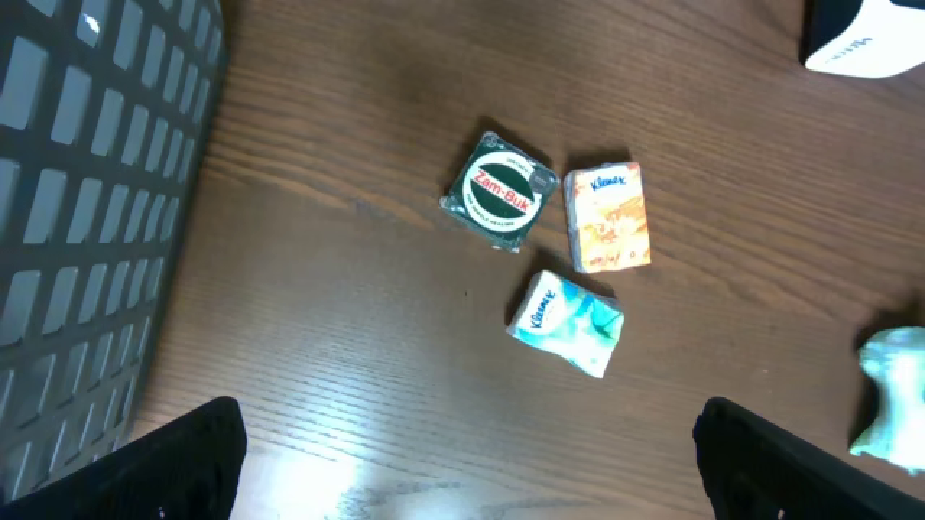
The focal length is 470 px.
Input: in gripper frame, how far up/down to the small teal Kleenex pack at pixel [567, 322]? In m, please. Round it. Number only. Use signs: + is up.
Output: -0.11
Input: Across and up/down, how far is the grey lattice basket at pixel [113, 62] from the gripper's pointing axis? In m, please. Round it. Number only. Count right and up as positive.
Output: -0.13, 0.06
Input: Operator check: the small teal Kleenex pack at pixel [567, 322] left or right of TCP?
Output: right
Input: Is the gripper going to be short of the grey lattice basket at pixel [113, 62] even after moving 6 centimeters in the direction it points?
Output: yep
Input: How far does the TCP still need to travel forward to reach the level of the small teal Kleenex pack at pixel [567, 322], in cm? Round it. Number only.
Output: 20
